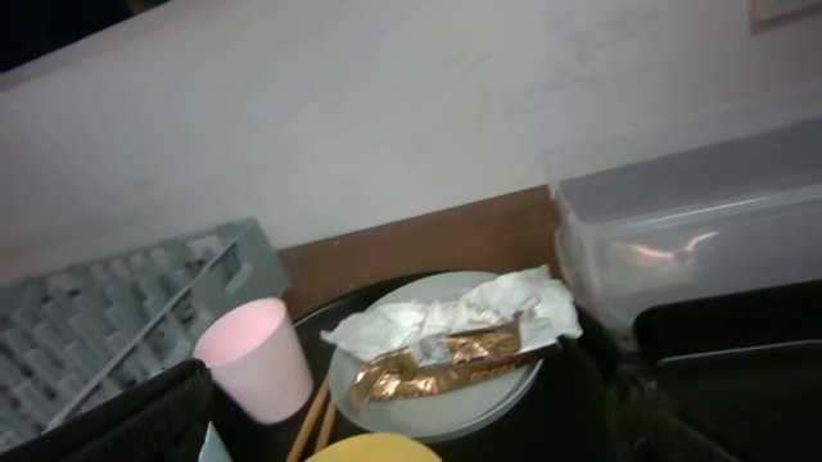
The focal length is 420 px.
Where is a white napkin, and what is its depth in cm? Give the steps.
Pixel: (383, 329)
Endpoints: (352, 352), (571, 298)
Span in pixels = √((571 − 352)² + (352 − 298)²) = 226 px
Real span ≈ 18.6 cm
Depth = focal length × real span ÷ span in pixels = 420 × 18.6 ÷ 226 = 34.6 cm
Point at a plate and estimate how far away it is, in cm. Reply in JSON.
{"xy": [441, 417], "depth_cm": 30.2}
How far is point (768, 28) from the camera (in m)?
0.498
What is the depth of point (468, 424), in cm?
28.0
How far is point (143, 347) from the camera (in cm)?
35.4
